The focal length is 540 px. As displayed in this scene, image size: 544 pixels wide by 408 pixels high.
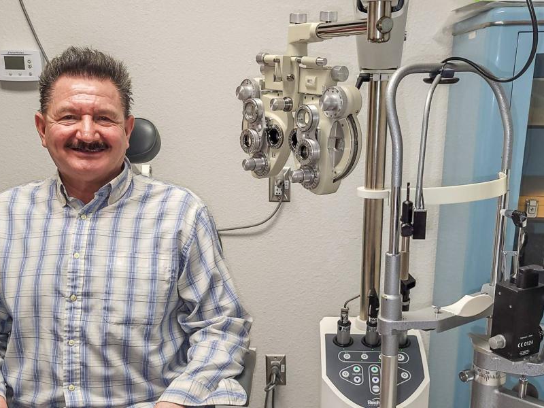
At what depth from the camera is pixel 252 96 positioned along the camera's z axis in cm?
111

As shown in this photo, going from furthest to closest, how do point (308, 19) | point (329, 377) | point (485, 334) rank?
point (308, 19), point (329, 377), point (485, 334)

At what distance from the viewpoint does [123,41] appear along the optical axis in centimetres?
174

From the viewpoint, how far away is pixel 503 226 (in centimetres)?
100

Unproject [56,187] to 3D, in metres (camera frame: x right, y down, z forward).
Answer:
(-0.53, -0.04, 1.32)

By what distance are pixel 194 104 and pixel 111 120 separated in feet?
1.84

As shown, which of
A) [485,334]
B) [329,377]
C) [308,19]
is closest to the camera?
[485,334]

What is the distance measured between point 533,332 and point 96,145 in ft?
3.12

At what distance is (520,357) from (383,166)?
1.39 feet

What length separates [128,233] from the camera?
127cm

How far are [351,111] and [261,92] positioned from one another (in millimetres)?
262

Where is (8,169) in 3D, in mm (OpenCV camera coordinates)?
(-906, -118, 1855)

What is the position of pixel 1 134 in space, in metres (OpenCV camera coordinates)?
(-0.92, -0.23, 1.83)

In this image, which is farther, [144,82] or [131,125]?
[144,82]

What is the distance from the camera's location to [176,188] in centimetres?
134

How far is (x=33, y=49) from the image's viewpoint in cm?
175

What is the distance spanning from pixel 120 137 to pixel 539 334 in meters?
0.94

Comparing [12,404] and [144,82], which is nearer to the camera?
[12,404]

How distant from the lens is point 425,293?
1913mm

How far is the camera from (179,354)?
133cm

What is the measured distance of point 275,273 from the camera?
6.28 feet
